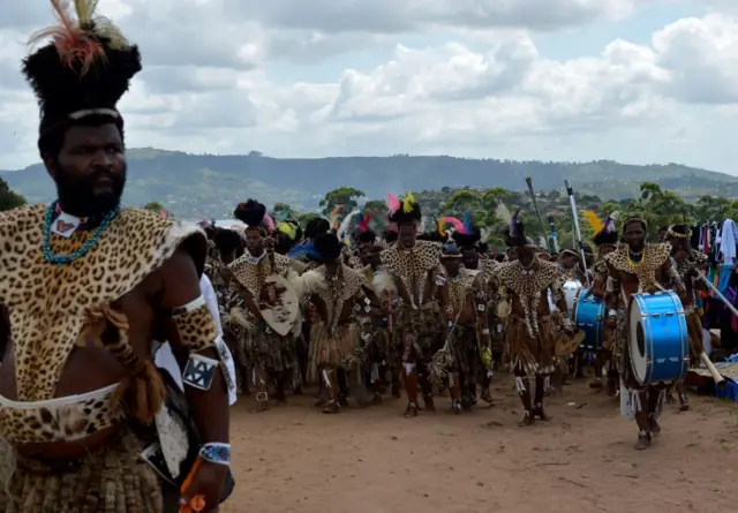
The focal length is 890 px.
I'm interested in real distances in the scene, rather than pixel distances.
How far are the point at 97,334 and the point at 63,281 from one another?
32 centimetres

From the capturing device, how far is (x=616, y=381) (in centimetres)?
1049

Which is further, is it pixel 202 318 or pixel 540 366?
pixel 540 366

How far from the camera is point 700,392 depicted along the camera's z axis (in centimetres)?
1023

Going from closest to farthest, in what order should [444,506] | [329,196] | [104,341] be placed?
[104,341], [444,506], [329,196]

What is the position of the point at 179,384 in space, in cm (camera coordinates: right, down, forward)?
(-58, 39, 274)

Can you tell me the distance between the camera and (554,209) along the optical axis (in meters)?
79.9

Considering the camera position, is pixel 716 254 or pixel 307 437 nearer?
pixel 307 437

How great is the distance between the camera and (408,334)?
9.50 m

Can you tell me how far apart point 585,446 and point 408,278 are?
251 cm

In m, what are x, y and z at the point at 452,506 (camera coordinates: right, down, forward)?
(0.61, 1.81, 6.48)

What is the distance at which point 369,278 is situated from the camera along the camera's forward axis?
10.2 meters

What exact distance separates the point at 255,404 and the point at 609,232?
14.9 feet

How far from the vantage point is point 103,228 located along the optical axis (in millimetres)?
2625

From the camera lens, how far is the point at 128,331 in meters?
2.48

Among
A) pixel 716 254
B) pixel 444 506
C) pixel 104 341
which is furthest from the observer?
pixel 716 254

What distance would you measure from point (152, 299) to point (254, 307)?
25.2 ft

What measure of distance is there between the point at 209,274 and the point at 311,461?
139 inches

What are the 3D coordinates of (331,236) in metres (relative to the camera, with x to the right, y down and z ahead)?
(-0.41, -0.21, 9.80)

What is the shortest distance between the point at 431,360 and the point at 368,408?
45.5 inches

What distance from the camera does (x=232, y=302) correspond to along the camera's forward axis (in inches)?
411

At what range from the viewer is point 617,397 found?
10.3 metres
